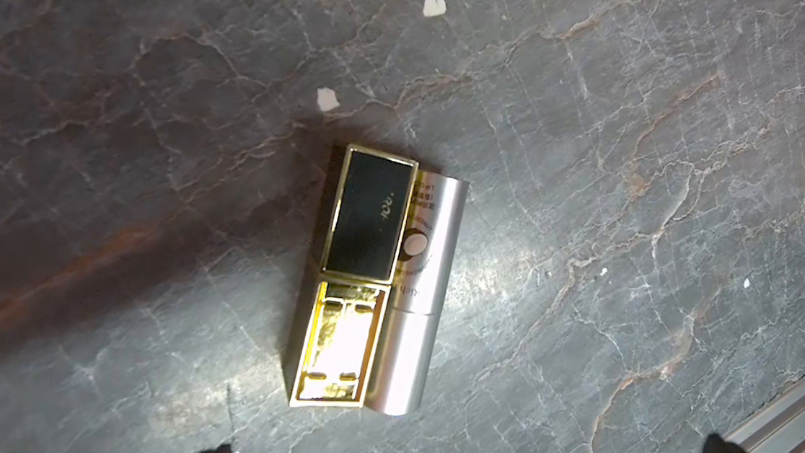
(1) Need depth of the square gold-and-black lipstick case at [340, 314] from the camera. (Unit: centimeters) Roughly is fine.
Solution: 15 cm.
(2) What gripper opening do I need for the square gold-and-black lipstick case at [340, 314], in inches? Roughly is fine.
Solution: 1 in.
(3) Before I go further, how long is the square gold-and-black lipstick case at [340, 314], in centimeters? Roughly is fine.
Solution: 7 cm.
